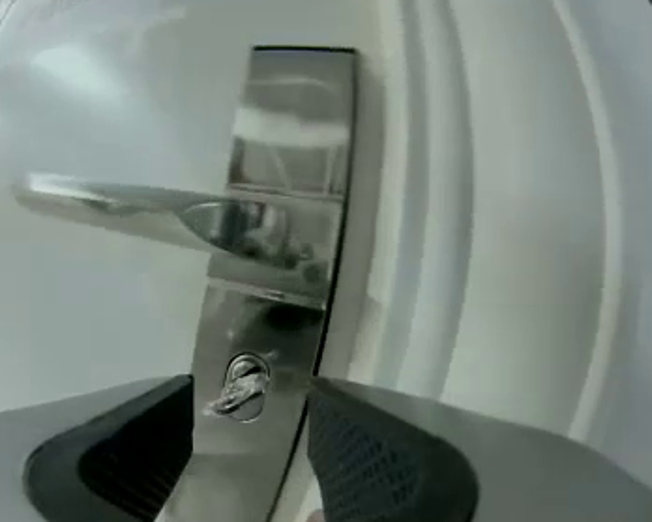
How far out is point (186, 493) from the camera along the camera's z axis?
5.36 inches

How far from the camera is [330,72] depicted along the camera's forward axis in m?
0.155

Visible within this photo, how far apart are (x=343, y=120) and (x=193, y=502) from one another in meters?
0.250

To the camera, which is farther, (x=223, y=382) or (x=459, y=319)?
(x=223, y=382)

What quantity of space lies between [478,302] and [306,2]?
0.219m

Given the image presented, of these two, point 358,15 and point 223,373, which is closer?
point 223,373

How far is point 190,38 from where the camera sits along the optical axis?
0.158 meters

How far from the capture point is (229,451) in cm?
13.8

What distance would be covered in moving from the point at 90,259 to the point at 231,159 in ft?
0.392

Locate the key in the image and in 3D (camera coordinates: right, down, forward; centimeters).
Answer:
[242,388], at (-4.1, 6.9, 13.9)

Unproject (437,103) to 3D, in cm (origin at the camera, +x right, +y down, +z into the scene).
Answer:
(5.7, -7.4, 12.8)

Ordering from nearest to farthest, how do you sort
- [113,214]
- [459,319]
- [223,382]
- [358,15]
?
1. [113,214]
2. [459,319]
3. [223,382]
4. [358,15]

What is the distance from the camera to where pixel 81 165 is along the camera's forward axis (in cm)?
15.0

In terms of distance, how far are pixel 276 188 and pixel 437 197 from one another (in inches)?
3.16

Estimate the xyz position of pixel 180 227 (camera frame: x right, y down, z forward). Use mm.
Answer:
(-49, -11, 86)

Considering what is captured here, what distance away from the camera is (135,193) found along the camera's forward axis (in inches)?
3.27

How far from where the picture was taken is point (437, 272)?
0.123 metres

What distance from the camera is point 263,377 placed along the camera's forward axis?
0.140 metres
